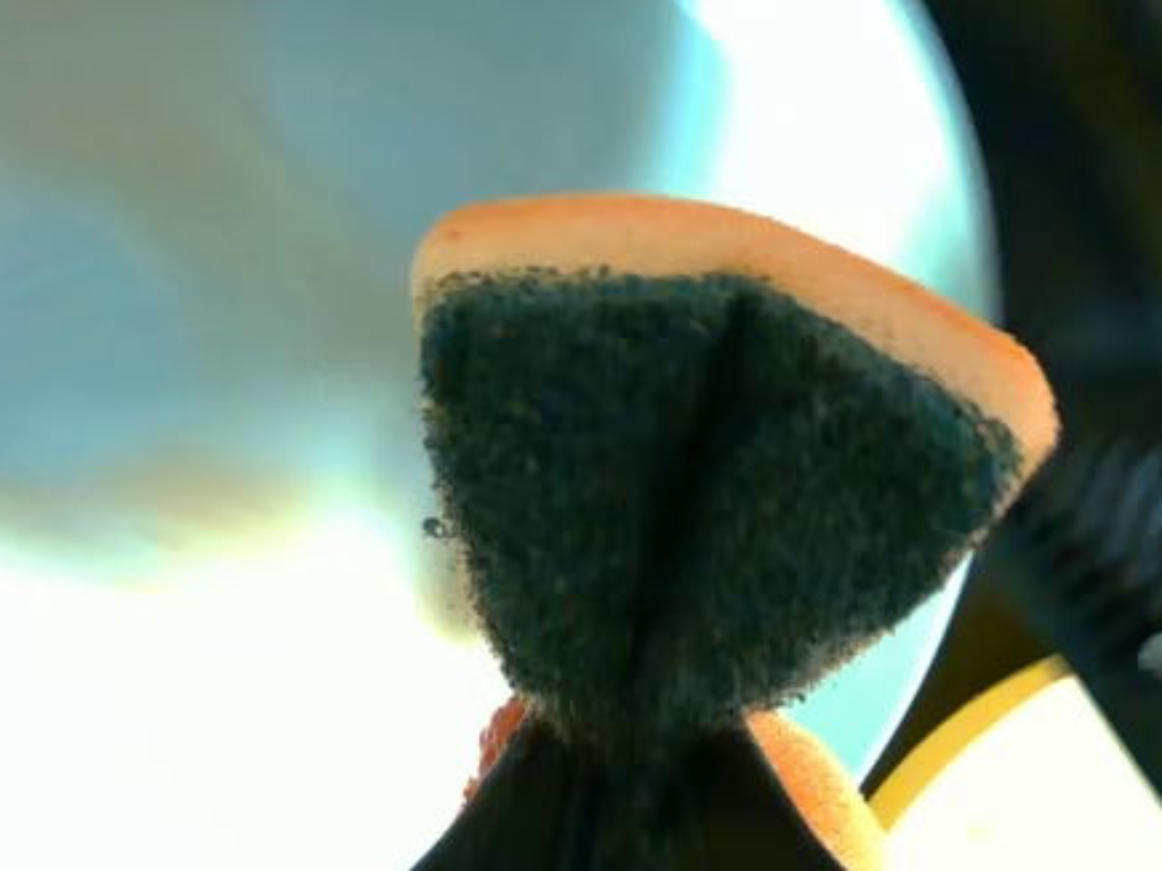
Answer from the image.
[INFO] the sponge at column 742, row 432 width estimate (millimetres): 49
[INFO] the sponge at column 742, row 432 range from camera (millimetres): 68
